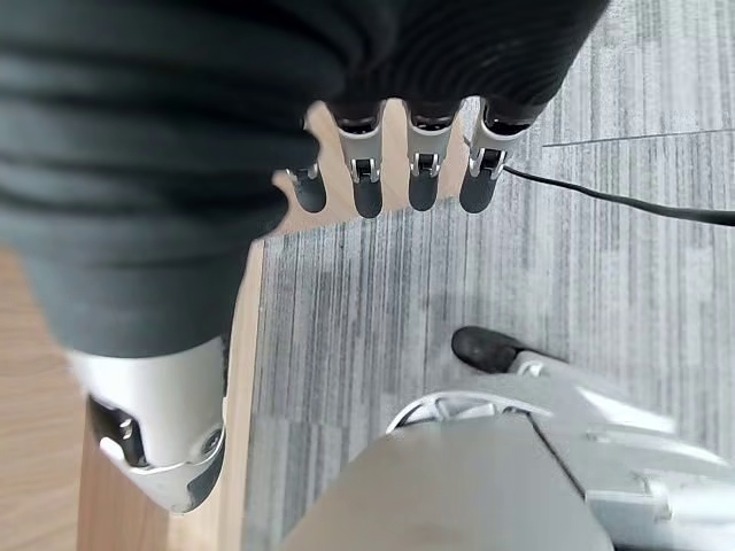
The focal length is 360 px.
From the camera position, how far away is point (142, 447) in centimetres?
7.0

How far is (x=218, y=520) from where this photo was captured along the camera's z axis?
0.651 metres

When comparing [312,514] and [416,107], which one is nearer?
[416,107]

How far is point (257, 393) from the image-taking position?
0.713 m

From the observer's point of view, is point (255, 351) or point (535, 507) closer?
point (535, 507)

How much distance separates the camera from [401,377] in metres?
0.630

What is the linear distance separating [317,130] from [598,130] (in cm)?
48.5

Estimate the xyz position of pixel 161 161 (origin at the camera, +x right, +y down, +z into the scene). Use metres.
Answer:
(-0.022, -0.015, 0.043)

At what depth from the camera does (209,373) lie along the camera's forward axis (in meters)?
0.068

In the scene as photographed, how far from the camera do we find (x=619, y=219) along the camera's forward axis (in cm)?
56.1

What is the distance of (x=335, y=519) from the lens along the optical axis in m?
0.121

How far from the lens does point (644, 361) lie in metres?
0.534

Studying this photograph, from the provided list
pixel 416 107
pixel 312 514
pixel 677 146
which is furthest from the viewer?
pixel 677 146

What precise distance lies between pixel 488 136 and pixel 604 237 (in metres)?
0.561

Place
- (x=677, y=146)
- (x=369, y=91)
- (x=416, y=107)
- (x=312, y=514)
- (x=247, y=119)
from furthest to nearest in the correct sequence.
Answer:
(x=677, y=146) → (x=312, y=514) → (x=416, y=107) → (x=369, y=91) → (x=247, y=119)

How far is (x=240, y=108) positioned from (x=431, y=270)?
1.994 ft

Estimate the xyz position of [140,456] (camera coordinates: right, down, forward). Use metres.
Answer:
(-0.041, 0.032, 0.071)

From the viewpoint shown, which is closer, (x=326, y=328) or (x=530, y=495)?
(x=530, y=495)

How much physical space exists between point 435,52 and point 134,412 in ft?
0.271

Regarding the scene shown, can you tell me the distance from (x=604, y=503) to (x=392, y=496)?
0.074 m

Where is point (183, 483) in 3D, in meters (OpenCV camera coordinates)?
(-0.039, 0.045, 0.085)

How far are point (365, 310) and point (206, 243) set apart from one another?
614 mm

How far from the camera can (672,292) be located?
532mm
